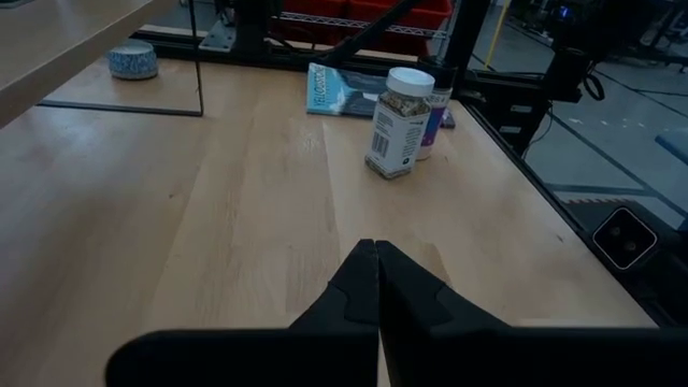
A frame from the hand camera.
1. Which of pixel (225, 166) and pixel (51, 254) is at the greater distance from the camera?
Pixel (225, 166).
2. Which of pixel (183, 92) and pixel (489, 231) is at the greater distance from the camera?
Pixel (183, 92).
3. Which of pixel (142, 48) and pixel (597, 156) is at the greater distance from the camera?
Pixel (597, 156).
4. What is the distance between the camera and pixel (89, 273)?
23.4 centimetres.
